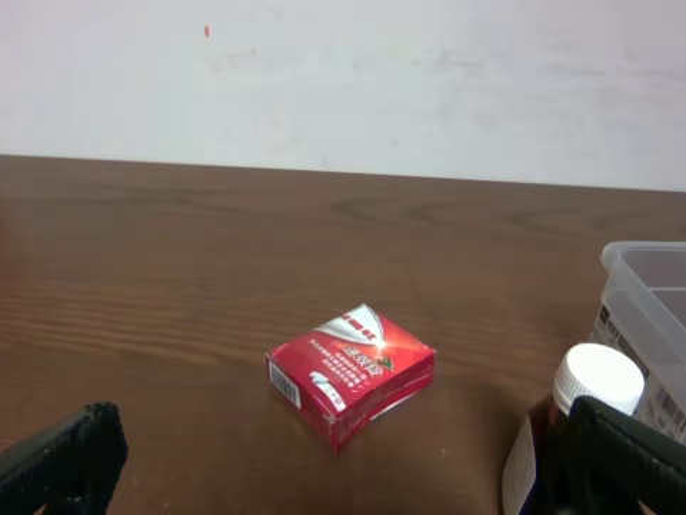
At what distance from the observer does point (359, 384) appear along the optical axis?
0.889ft

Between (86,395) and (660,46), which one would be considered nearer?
(86,395)

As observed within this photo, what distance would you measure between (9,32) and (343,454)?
66.0 centimetres

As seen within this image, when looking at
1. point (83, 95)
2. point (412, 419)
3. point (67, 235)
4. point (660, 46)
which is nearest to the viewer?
point (412, 419)

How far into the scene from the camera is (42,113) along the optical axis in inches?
24.83

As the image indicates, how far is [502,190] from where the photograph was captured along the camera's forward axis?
0.60 metres

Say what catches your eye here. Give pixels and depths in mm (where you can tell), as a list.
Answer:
- red box (352, 375): 275 mm
- bottle (595, 394)

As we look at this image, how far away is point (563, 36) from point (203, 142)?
1.522ft

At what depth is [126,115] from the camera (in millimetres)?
621

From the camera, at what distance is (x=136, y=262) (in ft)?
1.42

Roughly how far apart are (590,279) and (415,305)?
0.576ft

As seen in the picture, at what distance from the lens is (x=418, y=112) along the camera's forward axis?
58.8 centimetres

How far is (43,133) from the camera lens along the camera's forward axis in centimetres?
64.6

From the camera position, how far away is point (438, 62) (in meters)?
0.55

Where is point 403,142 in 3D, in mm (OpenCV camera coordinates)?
(79, -150, 610)

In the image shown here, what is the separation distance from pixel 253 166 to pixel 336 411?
458 millimetres

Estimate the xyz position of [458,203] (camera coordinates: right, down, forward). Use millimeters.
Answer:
(138, -64, 561)

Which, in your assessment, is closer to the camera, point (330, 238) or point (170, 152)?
point (330, 238)
